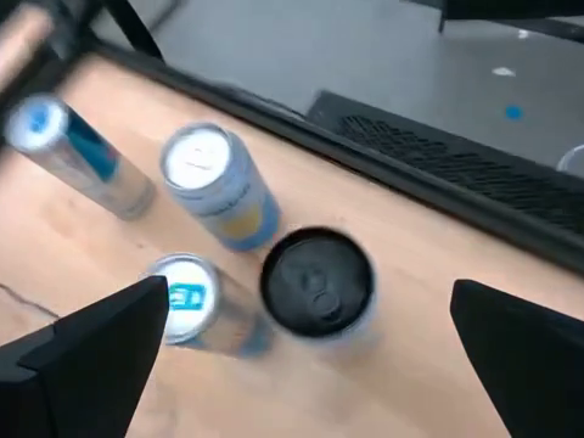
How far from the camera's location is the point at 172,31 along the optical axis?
1838mm

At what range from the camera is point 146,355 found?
0.090 meters

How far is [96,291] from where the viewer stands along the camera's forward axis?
1.267 ft

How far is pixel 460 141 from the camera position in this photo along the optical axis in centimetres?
66.0

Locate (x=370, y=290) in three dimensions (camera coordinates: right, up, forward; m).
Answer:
(0.035, -0.032, 0.179)

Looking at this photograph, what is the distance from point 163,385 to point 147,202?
182 millimetres

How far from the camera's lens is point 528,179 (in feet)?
2.007

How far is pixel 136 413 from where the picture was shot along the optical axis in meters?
0.333

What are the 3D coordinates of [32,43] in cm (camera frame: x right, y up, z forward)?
(-37.4, 25.3, 54.6)

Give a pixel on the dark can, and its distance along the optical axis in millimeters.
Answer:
[318,280], 186 millimeters

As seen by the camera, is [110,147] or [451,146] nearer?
[110,147]

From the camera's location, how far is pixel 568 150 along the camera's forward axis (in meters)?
1.209

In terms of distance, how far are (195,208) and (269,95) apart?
4.470 feet

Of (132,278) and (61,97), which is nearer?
(132,278)

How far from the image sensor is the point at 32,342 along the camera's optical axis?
0.063 meters

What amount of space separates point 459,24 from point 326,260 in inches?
63.34

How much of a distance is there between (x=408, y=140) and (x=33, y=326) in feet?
1.956

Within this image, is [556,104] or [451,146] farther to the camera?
[556,104]
